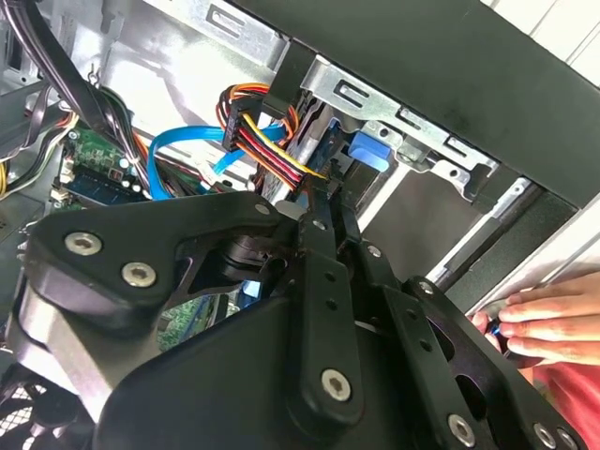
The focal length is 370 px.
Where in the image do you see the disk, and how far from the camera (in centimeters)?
(368, 149), 14.8 centimeters

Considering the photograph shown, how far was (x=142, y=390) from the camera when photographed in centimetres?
5.7

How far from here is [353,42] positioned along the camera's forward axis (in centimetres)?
11.6

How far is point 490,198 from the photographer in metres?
0.150

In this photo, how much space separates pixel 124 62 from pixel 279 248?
24.6 centimetres

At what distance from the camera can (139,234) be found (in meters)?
0.081

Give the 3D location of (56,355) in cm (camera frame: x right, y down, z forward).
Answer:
(-4.6, 2.6, 7.0)

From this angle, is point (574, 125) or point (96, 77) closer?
point (574, 125)

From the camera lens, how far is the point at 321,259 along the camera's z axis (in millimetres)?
99

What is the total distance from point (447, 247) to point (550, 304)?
0.273m

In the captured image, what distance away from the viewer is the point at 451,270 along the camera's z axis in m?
0.172

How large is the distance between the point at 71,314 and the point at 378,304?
0.242 feet

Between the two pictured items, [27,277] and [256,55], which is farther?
[256,55]

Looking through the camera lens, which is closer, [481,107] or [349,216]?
[481,107]

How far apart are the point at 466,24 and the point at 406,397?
0.108 meters

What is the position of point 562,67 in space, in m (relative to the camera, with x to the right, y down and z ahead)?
(0.087, -0.051, 0.120)

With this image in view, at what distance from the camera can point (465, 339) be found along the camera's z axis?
105 millimetres

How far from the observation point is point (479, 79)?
12.2 centimetres
